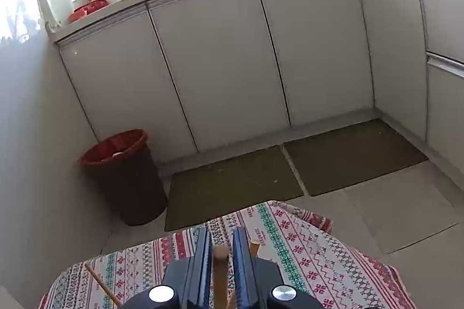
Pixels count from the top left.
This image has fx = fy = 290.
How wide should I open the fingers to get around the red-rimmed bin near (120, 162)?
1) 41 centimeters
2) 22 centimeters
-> 2
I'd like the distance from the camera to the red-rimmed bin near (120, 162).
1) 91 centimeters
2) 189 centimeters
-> 1
